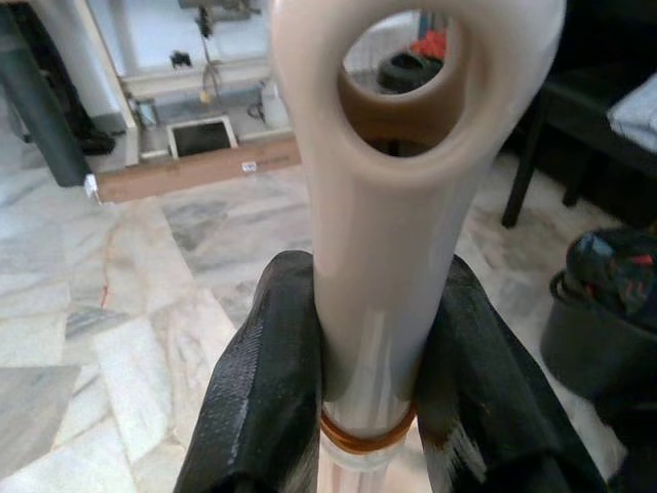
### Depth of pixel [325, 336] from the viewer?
7.1 cm

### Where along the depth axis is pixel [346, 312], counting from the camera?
6.4 cm

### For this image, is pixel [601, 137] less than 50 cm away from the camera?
no

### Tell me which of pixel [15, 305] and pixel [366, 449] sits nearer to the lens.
pixel [366, 449]

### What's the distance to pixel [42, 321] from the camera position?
103.2 cm

